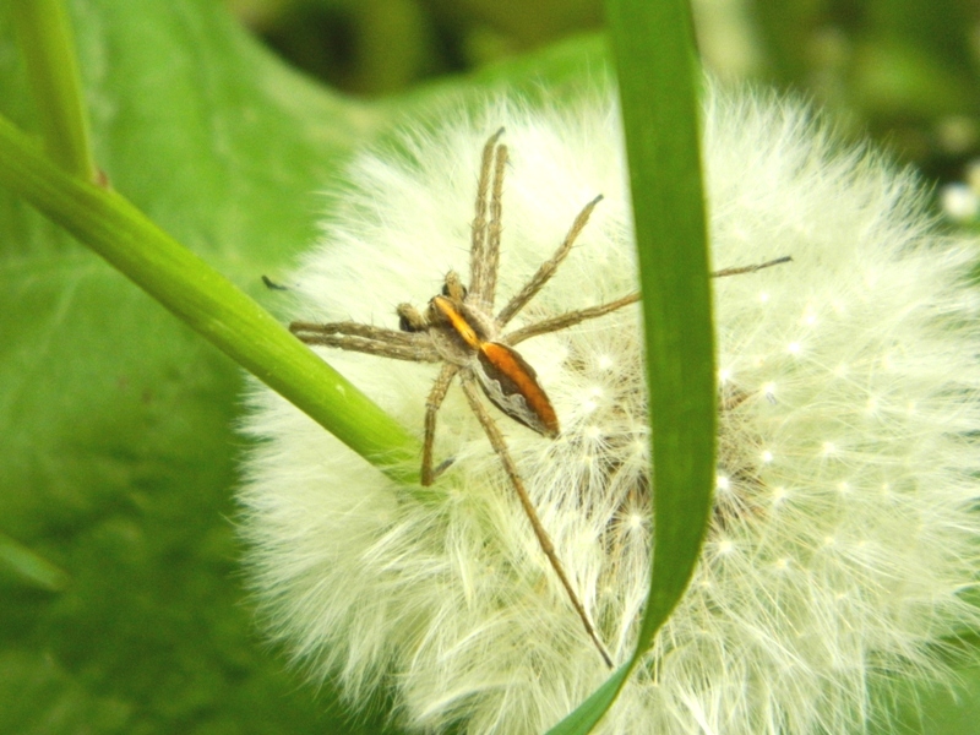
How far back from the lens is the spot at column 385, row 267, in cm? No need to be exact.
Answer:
11 cm
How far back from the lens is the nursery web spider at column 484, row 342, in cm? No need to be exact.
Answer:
10 cm
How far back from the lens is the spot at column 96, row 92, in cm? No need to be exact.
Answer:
14 cm
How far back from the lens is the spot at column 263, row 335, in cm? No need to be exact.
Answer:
9 cm
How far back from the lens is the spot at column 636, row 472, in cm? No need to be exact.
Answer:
10 cm
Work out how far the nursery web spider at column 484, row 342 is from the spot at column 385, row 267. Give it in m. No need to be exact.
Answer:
0.01 m
